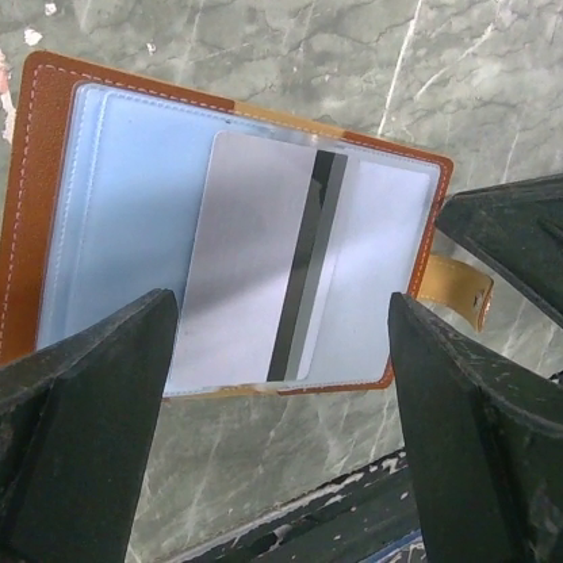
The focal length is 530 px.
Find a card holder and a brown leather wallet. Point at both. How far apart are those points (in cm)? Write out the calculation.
Card holder: pixel (118, 157), depth: about 14.6 cm
Brown leather wallet: pixel (54, 79), depth: about 14.1 cm
Difference across the image: about 2.6 cm
Depth difference = 14.6 - 14.1 = 0.5 cm
Distance = sqrt(difference across the image^2 + depth difference^2) = sqrt(2.6^2 + 0.5^2) = 2.6 cm
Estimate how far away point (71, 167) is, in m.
0.14
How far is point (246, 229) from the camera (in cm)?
17.2
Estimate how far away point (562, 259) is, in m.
0.18
